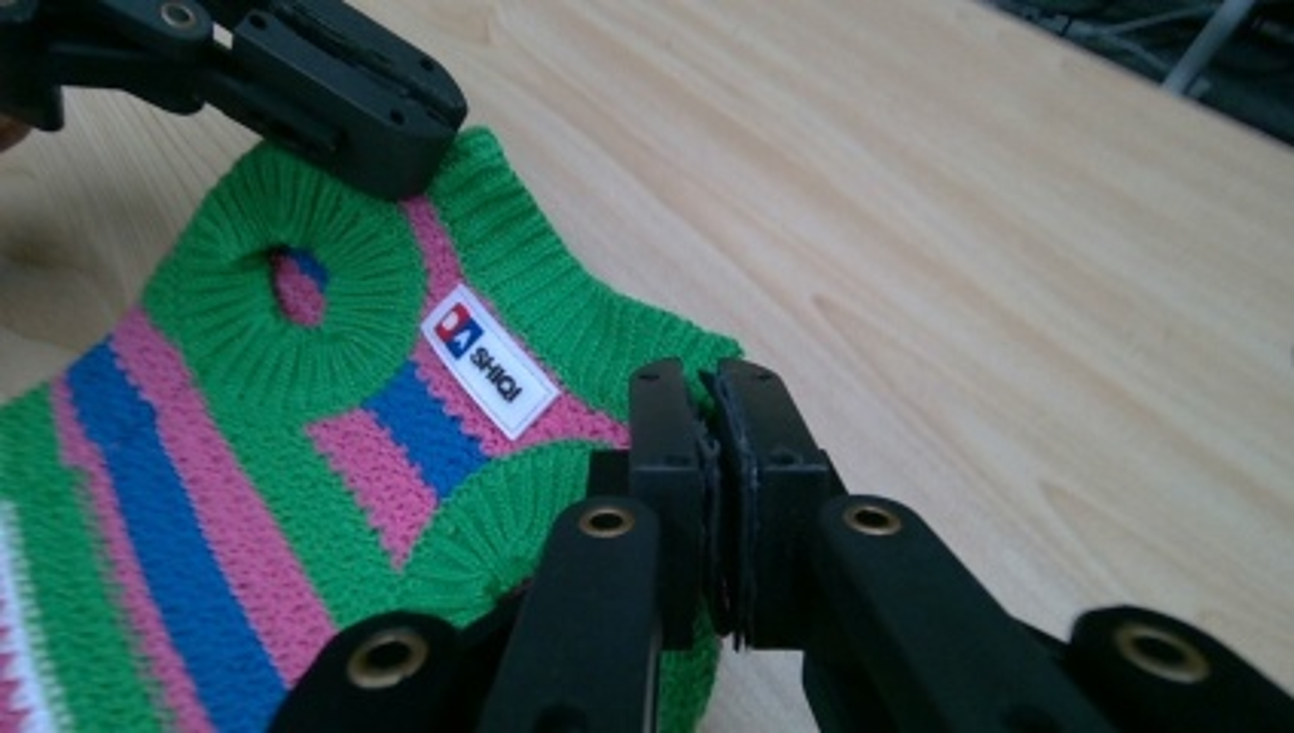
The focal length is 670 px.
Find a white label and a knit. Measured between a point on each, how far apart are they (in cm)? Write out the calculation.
White label: pixel (511, 389), depth ≈ 14.3 cm
Knit: pixel (273, 484), depth ≈ 13.7 cm
Gap across the image ≈ 5.2 cm
Depth gap = 14.3 - 13.7 = 0.6 cm
Straight-line distance = sqrt(gap across the image^2 + depth gap^2) = sqrt(5.2^2 + 0.6^2) = 5.2 cm
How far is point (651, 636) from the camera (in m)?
0.056
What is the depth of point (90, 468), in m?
0.139
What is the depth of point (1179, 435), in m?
0.173
